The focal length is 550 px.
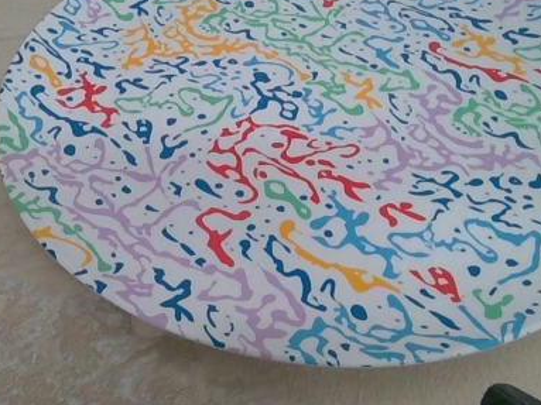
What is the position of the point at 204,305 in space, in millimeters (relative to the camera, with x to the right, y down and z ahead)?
(-20, 31, 161)

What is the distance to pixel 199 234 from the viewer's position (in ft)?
0.599

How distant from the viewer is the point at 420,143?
8.47 inches

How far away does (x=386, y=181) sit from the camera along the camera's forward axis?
7.96 inches

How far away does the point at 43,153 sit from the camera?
0.200 meters

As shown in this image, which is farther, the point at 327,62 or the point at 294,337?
the point at 327,62

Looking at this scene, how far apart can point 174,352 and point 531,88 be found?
0.179 metres

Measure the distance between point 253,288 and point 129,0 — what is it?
0.175 meters

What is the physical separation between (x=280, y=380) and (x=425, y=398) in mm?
41

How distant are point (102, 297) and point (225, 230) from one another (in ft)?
0.156

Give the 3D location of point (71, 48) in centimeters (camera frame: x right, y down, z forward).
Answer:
(-9.1, -7.0, 24.4)

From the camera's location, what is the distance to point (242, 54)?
247mm

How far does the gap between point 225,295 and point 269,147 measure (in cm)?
6.8

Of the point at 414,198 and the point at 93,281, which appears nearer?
the point at 93,281

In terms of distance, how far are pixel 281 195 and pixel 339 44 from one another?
9.3cm

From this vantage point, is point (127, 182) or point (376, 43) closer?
point (127, 182)

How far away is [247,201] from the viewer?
7.61 inches

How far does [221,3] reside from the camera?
273 mm

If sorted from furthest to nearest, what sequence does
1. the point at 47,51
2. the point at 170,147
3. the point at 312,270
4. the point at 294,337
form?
1. the point at 47,51
2. the point at 170,147
3. the point at 312,270
4. the point at 294,337

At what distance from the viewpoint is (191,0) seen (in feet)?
0.901

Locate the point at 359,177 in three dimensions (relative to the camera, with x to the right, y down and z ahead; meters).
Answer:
(0.031, -0.009, 0.203)

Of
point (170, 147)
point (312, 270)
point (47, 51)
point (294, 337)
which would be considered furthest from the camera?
point (47, 51)

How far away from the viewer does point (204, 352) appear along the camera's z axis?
6.41 inches
